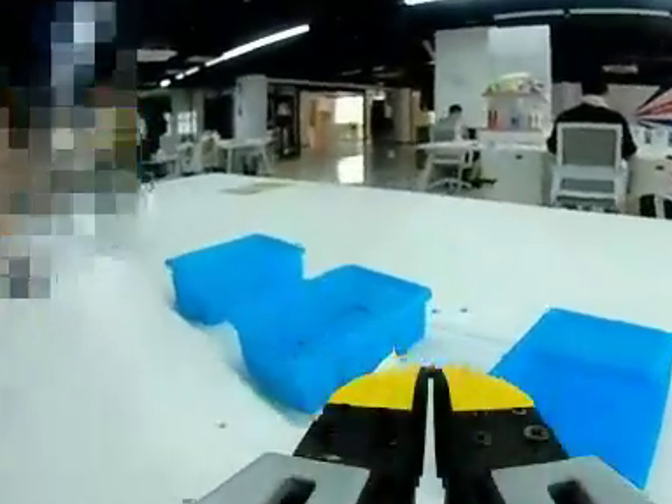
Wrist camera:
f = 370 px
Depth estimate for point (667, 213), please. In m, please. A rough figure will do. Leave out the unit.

1.4

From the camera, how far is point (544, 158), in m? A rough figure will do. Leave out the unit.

2.5

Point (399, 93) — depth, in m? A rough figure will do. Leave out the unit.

4.3

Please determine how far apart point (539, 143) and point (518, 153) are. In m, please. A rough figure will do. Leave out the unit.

0.7

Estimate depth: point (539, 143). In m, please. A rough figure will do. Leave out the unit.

3.1

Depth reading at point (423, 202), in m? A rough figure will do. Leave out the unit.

1.0

